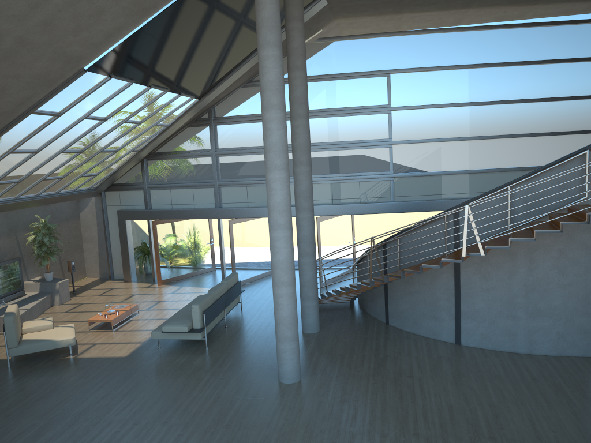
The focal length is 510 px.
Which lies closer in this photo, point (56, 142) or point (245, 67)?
point (56, 142)

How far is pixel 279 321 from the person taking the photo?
8253 mm

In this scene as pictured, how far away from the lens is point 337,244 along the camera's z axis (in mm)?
14842

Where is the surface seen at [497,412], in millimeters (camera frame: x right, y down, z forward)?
(2802, 2650, 7089)

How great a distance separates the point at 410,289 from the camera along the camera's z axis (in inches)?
402

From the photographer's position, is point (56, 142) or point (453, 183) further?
point (453, 183)

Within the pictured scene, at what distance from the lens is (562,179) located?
842 cm

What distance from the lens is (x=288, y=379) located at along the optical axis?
27.4ft

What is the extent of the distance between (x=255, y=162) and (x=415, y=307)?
651 centimetres

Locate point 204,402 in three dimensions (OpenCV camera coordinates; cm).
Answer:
(-139, 278, 785)

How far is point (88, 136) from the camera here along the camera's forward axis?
11098mm

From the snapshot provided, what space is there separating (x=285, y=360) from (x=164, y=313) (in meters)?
5.27

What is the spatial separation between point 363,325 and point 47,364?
6.32 meters

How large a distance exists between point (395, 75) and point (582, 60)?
484cm

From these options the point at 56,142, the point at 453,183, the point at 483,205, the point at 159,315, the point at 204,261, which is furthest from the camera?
the point at 204,261

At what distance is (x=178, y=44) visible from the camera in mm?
9287

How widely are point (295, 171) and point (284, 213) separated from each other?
7.92 ft

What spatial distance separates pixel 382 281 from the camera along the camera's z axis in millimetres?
9073

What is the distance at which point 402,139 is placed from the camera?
13741mm

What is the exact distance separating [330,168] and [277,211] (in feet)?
20.9

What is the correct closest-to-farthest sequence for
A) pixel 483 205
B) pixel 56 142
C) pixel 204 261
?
pixel 483 205, pixel 56 142, pixel 204 261

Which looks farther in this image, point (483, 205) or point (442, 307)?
point (442, 307)

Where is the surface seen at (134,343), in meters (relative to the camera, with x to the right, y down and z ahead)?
(-3.34, 2.53, 10.61)
